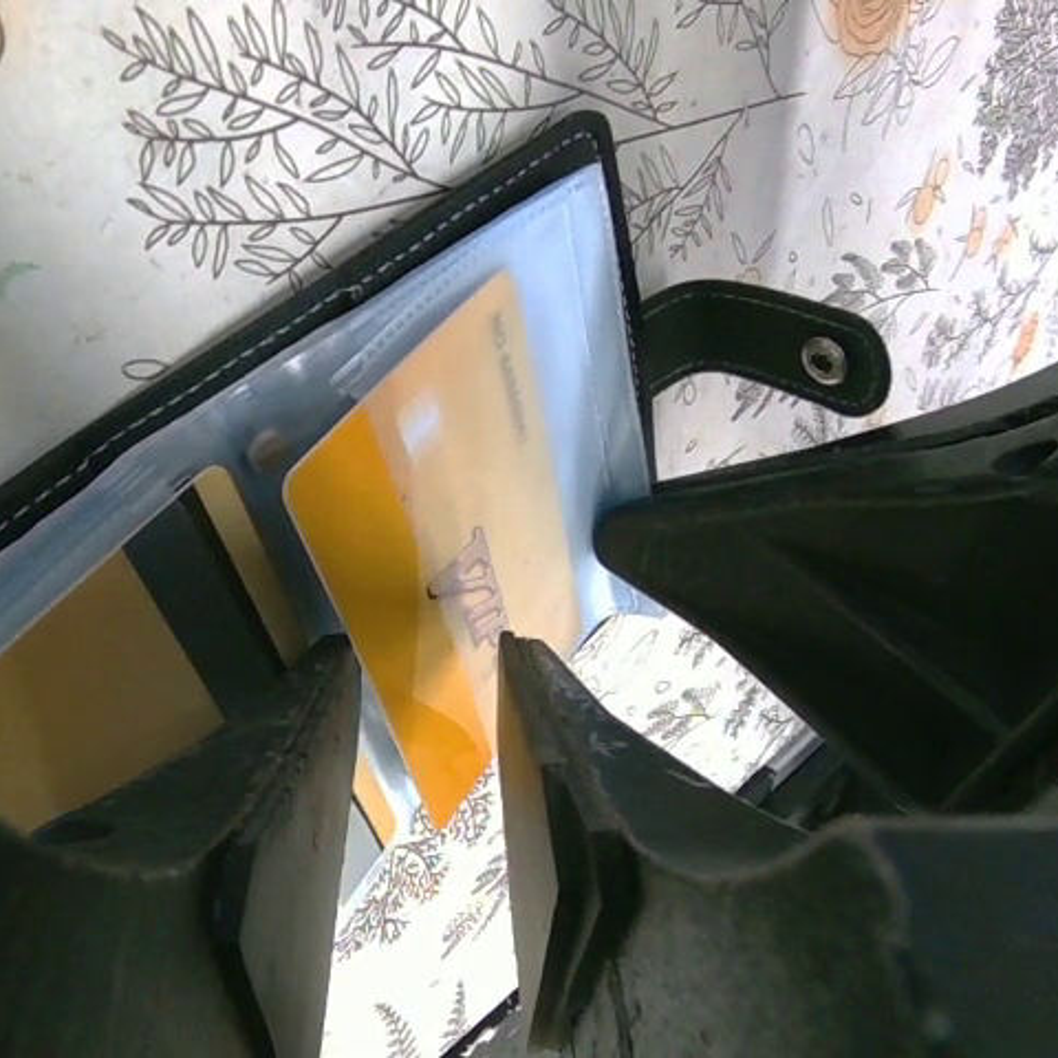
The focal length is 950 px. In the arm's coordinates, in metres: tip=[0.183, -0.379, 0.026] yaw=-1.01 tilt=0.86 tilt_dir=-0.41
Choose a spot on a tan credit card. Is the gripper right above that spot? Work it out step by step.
Tan credit card: pixel (422, 501)
Going straight down, the gripper lands at: (404, 644)
Gap right in the image ≈ 0.004 m
Gap up in the image ≈ 0.023 m
Image right, in the arm's axes = (cos(yaw), sin(yaw)) = (cos(-1.01), sin(-1.01)) = (0.532, -0.847)
Image up, in the arm's axes = (-sin(yaw), cos(yaw)) = (0.847, 0.532)
Move = gap right · image right + gap up · image up = 0.004 · (0.532, -0.847) + 0.023 · (0.847, 0.532) = (0.022, 0.009) m
Target = tip + move = (0.183, -0.379) + (0.022, 0.009) = (0.205, -0.370) m
Length of the move = √(0.022² + 0.009²) = 0.024 m
Lined up (within 0.02 m)? 0.024 ≥ 0.02, so no
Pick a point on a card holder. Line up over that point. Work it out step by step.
Card holder: pixel (234, 413)
Going straight down, the gripper lands at: (404, 644)
Gap right in the image ≈ -0.023 m
Gap up in the image ≈ 0.042 m
Image right, in the arm's axes = (cos(yaw), sin(yaw)) = (cos(-1.01), sin(-1.01)) = (0.532, -0.847)
Image up, in the arm's axes = (-sin(yaw), cos(yaw)) = (0.847, 0.532)
Move = gap right · image right + gap up · image up = -0.023 · (0.532, -0.847) + 0.042 · (0.847, 0.532) = (0.023, 0.042) m
Target = tip + move = (0.183, -0.379) + (0.023, 0.042) = (0.206, -0.337) m
Length of the move = √(0.023² + 0.042²) = 0.048 m
Lined up to begin with (within 0.02 m)? 0.048 ≥ 0.02, so no
